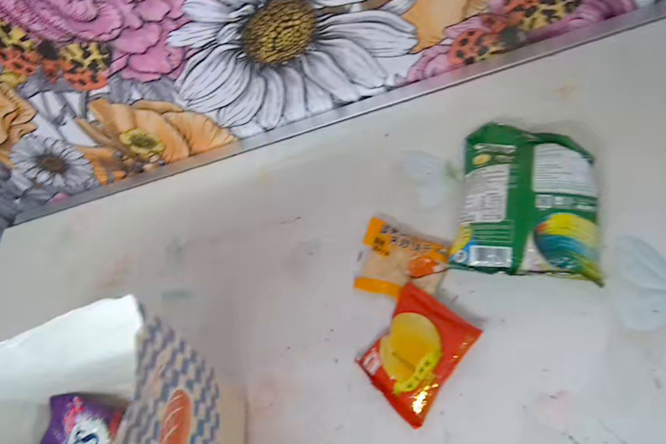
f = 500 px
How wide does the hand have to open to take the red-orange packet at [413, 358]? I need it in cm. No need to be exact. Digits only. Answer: 7
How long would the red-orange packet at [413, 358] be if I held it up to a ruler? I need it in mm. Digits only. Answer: 97
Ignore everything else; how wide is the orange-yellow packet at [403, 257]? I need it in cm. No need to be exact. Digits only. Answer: 9
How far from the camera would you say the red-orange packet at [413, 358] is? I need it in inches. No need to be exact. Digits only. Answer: 18
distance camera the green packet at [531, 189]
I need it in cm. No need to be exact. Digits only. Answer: 47
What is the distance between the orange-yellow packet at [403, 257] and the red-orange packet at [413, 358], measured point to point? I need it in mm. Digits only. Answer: 101
